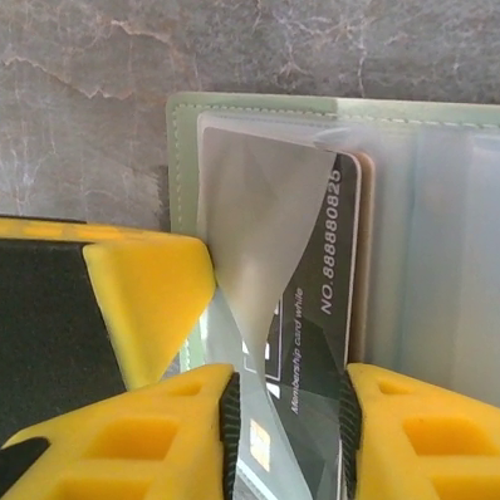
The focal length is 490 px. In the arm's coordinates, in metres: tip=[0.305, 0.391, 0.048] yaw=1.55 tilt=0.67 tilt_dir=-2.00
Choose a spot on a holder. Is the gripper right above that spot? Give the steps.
Holder: pixel (258, 103)
Spot straight below the gripper: (325, 355)
Gap right in the image ≈ -0.027 m
Gap up in the image ≈ 0.051 m
Image right, in the arm's axes = (cos(yaw), sin(yaw)) = (cos(1.55), sin(1.55)) = (0.021, 1.000)
Image up, in the arm's axes = (-sin(yaw), cos(yaw)) = (-1.000, 0.021)
Move = gap right × image right + gap up × image up = -0.027 × (0.021, 1.000) + 0.051 × (-1.000, 0.021) = (-0.052, -0.026) m
New position = tip + move = (0.305, 0.391) + (-0.052, -0.026) = (0.253, 0.365) m
Distance to move = √((-0.052)² + (-0.026)²) = 0.058 m
Lined up (within 0.02 m)? 0.058 ≥ 0.02, so no
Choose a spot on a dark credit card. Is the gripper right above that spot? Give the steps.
Dark credit card: pixel (314, 241)
Spot straight below the gripper: (325, 355)
Gap right in the image ≈ -0.004 m
Gap up in the image ≈ 0.024 m
Image right, in the arm's axes = (cos(yaw), sin(yaw)) = (cos(1.55), sin(1.55)) = (0.021, 1.000)
Image up, in the arm's axes = (-sin(yaw), cos(yaw)) = (-1.000, 0.021)
Move = gap right × image right + gap up × image up = -0.004 × (0.021, 1.000) + 0.024 × (-1.000, 0.021) = (-0.024, -0.003) m
New position = tip + move = (0.305, 0.391) + (-0.024, -0.003) = (0.281, 0.388) m
Distance to move = √((-0.024)² + (-0.003)²) = 0.024 m
Lined up (within 0.02 m)? 0.024 ≥ 0.02, so no
